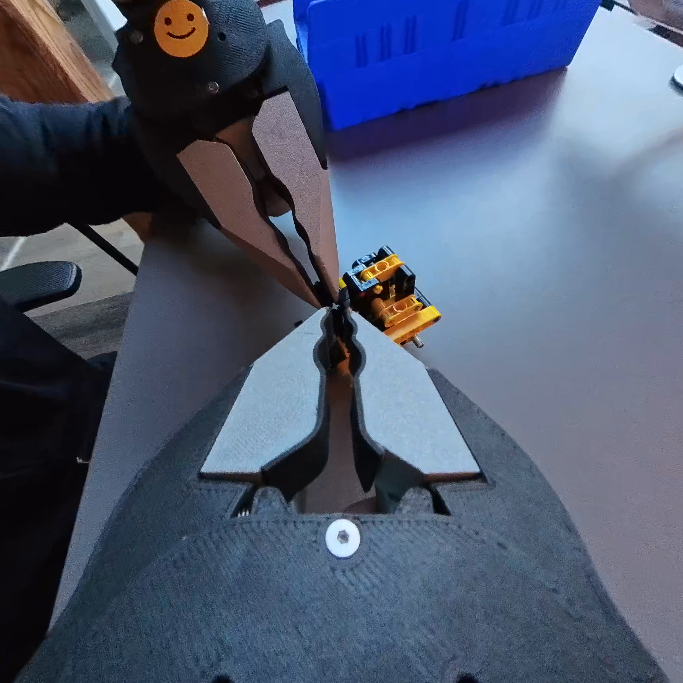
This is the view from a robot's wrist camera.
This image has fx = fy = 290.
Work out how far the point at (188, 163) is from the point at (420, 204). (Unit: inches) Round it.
Roughly 7 inches
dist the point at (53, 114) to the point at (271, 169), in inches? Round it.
Roughly 12 inches
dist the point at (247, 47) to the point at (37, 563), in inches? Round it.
Roughly 16 inches
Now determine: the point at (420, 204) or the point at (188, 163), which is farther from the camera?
The point at (420, 204)
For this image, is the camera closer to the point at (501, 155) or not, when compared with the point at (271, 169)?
No
